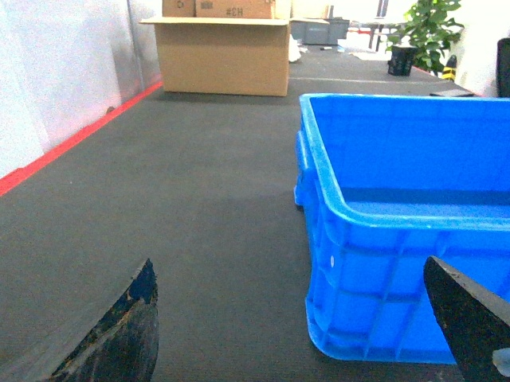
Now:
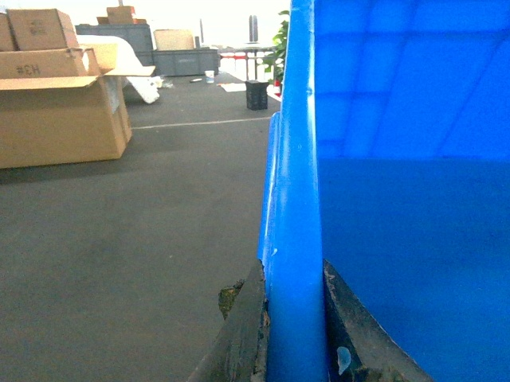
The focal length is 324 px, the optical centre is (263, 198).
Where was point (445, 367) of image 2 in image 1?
out of view
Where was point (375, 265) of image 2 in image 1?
out of view
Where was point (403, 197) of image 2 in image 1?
out of view
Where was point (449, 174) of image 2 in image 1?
out of view
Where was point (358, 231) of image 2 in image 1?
out of view
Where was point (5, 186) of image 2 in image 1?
[204, 103]
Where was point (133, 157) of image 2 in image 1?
[296, 97]
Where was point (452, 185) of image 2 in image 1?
out of view
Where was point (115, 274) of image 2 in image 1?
hidden
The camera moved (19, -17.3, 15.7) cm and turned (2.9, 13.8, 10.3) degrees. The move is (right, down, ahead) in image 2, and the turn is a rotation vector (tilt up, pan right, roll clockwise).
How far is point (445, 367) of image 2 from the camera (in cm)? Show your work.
Match in image 1: out of view, so can't triangulate
Estimated depth ≈ 21.8 cm
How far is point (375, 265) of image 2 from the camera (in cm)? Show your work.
Match in image 1: out of view, so can't triangulate
Estimated depth ≈ 26.1 cm
